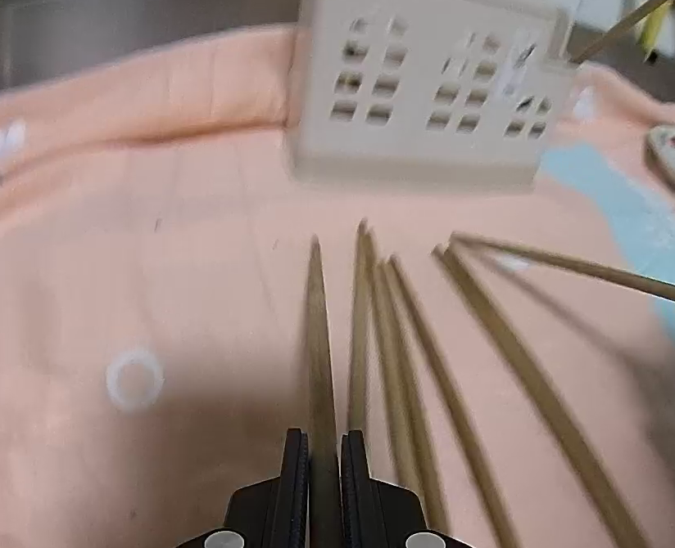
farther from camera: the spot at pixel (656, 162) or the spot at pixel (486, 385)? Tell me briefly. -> The spot at pixel (656, 162) is further.
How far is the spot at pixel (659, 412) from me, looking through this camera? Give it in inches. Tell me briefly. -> About 8.9 inches from the camera.
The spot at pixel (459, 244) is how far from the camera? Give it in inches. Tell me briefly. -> The camera is 11.9 inches from the spot at pixel (459, 244).
